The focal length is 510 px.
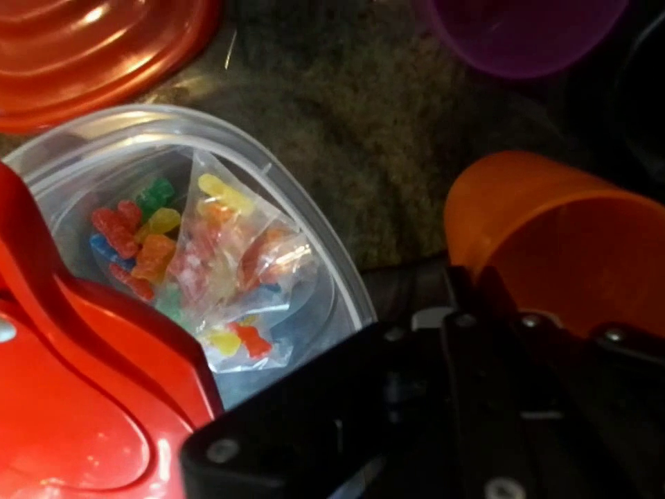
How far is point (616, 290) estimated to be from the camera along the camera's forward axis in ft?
0.670

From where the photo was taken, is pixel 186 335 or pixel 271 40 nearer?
pixel 186 335

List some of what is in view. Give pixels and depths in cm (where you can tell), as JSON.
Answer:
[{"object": "red riveted implement", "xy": [51, 395], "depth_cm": 19.6}, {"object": "clear plastic container", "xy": [166, 123]}]

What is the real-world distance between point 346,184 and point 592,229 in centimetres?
13.1

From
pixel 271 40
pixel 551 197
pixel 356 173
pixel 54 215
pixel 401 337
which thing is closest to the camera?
pixel 401 337

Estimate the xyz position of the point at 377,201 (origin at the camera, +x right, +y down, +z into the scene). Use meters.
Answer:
(0.026, -0.028, 0.290)

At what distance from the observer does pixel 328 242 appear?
20.7 centimetres

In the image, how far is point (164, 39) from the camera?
0.801 feet

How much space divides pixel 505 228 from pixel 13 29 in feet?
0.782

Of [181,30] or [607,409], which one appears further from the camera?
[181,30]

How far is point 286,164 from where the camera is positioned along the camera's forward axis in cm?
28.1

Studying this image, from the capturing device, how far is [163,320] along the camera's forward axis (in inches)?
7.47

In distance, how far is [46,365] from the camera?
0.185m

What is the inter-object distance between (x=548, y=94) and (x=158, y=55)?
0.653ft

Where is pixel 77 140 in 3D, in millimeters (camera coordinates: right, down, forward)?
(-92, -39, 192)

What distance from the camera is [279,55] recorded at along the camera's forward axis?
0.258 metres

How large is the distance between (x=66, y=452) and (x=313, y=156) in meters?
0.178

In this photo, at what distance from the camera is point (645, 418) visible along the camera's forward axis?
0.270 feet
